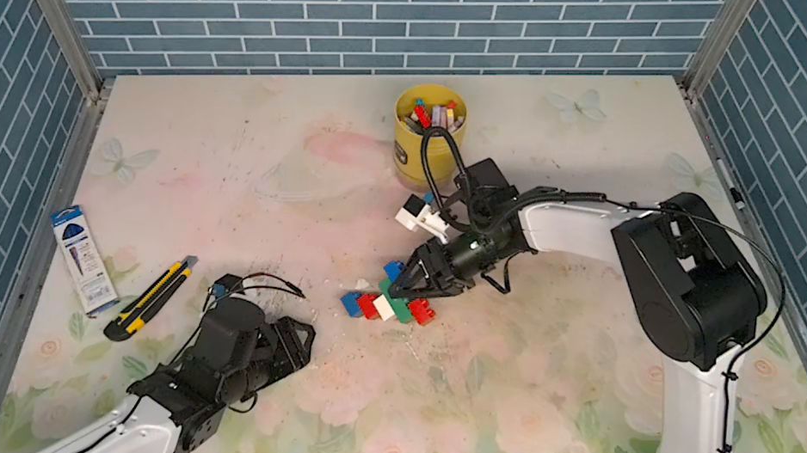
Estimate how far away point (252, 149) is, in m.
1.13
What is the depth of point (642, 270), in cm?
54.9
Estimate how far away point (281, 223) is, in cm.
103.4
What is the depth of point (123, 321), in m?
0.91
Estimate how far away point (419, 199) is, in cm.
92.4
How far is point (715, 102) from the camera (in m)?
1.22
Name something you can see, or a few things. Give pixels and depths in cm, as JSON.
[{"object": "yellow black utility knife", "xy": [132, 319], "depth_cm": 90.8}, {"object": "white blue pen box", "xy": [89, 272], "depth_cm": 95.9}]
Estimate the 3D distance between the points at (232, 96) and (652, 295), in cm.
87.1
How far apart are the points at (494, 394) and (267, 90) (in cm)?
67.8
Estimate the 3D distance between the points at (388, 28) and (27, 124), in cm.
64.2
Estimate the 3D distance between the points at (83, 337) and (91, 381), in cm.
7.1
